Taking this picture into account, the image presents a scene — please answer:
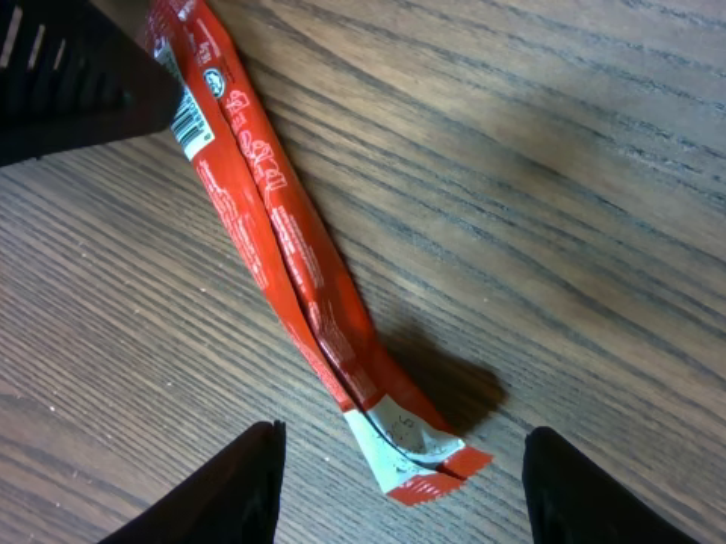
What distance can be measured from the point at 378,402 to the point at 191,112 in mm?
93

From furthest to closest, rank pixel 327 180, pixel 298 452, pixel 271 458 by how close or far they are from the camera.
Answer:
pixel 298 452 → pixel 327 180 → pixel 271 458

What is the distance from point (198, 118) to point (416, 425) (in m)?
0.100

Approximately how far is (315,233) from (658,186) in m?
0.087

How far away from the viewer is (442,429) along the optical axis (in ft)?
0.410

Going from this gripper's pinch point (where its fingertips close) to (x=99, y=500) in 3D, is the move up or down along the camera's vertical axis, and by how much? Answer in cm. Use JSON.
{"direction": "down", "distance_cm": 5.3}

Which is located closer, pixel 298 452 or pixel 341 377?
pixel 341 377

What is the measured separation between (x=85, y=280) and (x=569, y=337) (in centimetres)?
15.8

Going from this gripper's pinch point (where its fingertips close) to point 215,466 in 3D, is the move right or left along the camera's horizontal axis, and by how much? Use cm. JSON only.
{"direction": "left", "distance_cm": 3.1}

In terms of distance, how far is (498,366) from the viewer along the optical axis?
0.131 metres

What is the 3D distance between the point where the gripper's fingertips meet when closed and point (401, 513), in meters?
0.068

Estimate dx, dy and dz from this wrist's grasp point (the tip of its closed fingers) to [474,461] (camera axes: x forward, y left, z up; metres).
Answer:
(0.026, -0.019, -0.013)

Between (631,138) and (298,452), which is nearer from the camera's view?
(631,138)

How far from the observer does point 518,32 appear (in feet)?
0.375

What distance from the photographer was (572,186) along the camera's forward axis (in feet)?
0.381

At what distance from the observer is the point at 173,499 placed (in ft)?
0.219

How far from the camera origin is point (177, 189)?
157 millimetres

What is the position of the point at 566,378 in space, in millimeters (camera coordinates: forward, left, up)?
(125, -54, -28)

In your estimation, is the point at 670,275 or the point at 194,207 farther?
the point at 194,207

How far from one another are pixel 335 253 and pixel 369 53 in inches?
2.11

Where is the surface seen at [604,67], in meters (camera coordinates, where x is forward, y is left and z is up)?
(0.109, -0.056, 0.048)

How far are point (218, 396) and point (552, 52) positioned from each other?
14.2cm

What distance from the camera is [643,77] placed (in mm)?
107

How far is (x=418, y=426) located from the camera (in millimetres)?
123

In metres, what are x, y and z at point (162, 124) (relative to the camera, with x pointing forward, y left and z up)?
(0.140, 0.055, 0.041)

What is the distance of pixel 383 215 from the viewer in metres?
0.135

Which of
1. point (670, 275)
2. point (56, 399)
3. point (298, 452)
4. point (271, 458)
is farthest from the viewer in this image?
point (56, 399)
